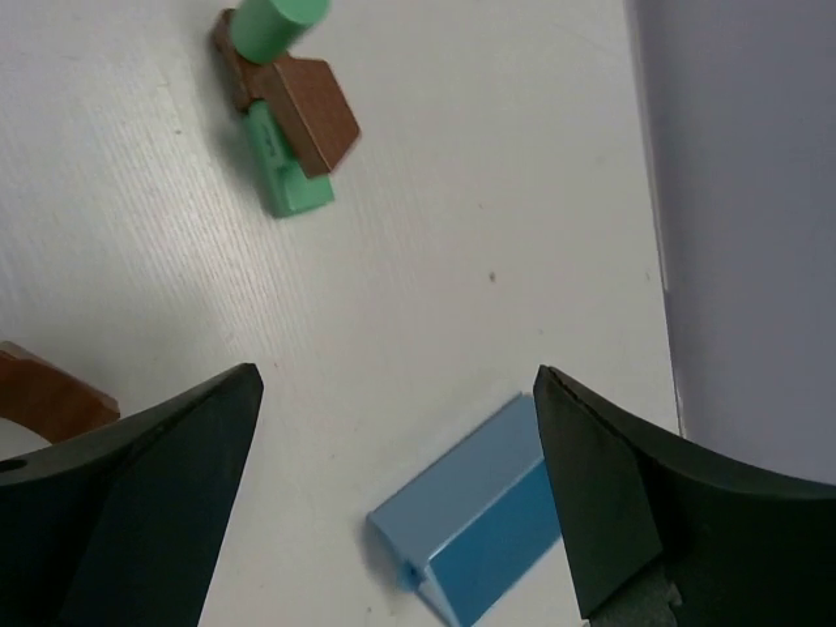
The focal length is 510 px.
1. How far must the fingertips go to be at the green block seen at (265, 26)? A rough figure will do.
176 mm
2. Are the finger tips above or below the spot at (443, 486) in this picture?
above
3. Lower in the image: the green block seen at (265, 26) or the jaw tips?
the jaw tips
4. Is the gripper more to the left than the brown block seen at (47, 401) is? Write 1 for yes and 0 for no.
0
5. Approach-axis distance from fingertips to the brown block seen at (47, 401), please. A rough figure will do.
39 mm
